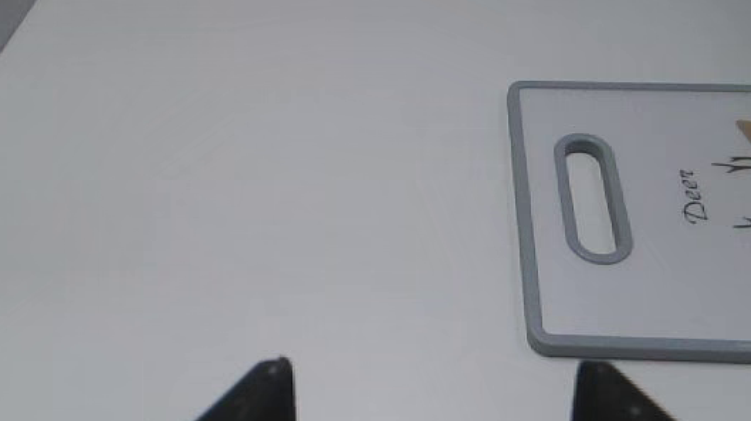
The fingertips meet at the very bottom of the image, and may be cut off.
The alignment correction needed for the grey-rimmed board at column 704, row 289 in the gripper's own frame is 6 inches right and 4 inches down.
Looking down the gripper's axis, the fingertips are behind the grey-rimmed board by 10 inches.
